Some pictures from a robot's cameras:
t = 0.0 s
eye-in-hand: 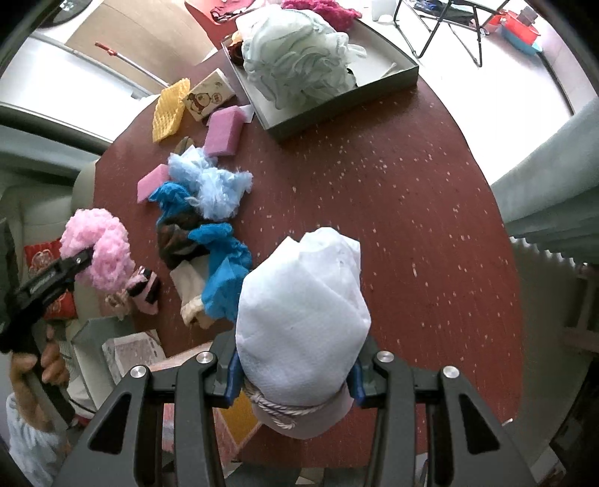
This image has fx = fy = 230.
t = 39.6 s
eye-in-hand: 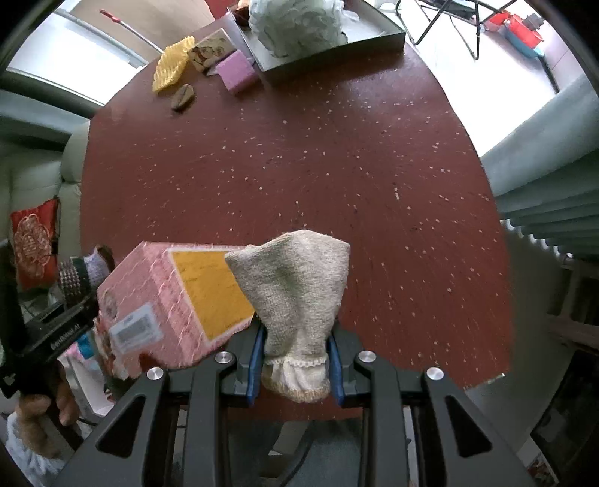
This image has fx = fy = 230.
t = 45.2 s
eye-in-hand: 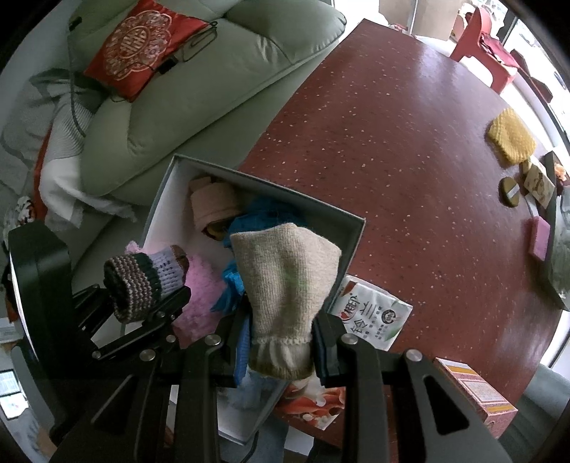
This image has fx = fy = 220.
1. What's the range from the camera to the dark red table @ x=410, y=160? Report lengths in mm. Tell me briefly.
Approximately 241 millimetres.
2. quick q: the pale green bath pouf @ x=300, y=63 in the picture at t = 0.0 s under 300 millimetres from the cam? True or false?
True.
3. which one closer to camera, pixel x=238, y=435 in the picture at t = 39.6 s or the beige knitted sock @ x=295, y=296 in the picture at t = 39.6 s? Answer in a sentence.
It looks like the beige knitted sock @ x=295, y=296 in the picture at t = 39.6 s is nearer.
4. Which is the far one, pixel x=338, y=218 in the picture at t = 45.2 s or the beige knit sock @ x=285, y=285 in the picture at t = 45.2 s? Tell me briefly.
Pixel x=338, y=218 in the picture at t = 45.2 s.
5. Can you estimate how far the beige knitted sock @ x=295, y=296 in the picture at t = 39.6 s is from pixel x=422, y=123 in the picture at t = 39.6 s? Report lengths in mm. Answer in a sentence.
It's about 248 millimetres.
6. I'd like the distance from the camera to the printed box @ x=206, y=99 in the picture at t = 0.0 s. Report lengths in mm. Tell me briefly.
Depth: 270 millimetres.
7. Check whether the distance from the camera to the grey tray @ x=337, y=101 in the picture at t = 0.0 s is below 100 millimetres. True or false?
False.
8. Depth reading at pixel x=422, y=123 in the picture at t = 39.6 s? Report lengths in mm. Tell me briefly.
Close to 200 millimetres.
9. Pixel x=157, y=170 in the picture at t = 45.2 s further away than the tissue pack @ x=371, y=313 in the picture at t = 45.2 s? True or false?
True.
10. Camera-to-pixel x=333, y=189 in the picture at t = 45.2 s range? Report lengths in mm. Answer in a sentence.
The camera is 262 millimetres from pixel x=333, y=189 in the picture at t = 45.2 s.
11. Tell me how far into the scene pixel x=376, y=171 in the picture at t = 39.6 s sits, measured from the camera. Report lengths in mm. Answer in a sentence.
Pixel x=376, y=171 in the picture at t = 39.6 s sits about 217 millimetres away.
